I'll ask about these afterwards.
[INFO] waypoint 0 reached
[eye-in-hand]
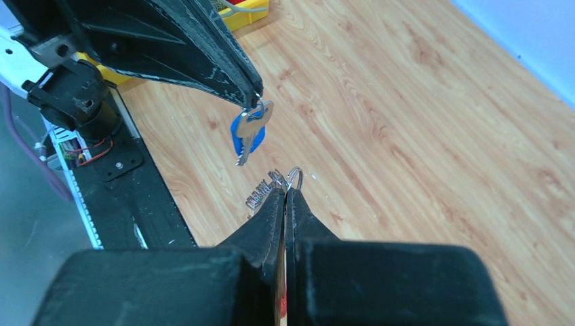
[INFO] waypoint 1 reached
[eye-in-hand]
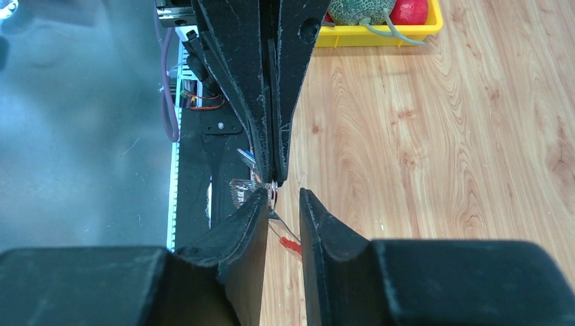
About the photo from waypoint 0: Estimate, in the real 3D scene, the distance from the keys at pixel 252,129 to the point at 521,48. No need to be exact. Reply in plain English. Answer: The distance is about 701 mm.
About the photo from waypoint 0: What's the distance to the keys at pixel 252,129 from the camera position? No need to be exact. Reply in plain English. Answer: 149 mm, roughly.
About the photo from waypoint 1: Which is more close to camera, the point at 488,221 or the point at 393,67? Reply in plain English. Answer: It's the point at 488,221.
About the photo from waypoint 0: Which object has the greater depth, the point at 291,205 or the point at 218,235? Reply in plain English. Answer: The point at 218,235 lies farther out.
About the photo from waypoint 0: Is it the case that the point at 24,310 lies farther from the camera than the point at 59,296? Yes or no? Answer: yes
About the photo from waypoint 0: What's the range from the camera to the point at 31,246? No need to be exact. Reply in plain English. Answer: Its depth is about 429 mm.
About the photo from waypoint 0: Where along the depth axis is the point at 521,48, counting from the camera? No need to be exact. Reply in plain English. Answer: Depth: 590 mm.
